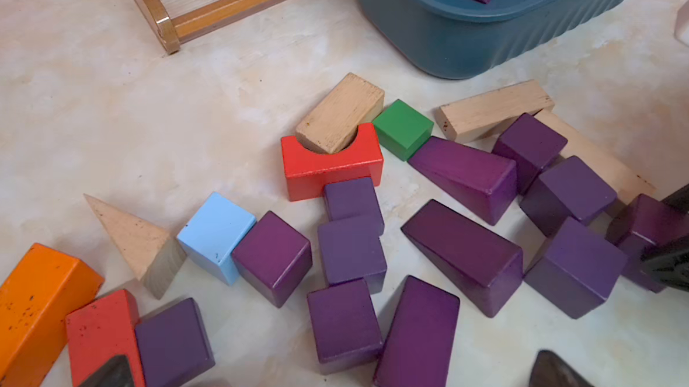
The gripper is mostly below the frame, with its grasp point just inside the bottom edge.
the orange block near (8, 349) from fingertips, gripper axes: 14.0 cm to the left / 6.4 cm down / 5.4 cm forward
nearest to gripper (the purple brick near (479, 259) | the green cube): the purple brick
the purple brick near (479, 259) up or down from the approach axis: down
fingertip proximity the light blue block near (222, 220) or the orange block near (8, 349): the light blue block
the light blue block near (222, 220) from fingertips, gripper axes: 5.4 cm to the left / 3.6 cm down / 10.4 cm forward
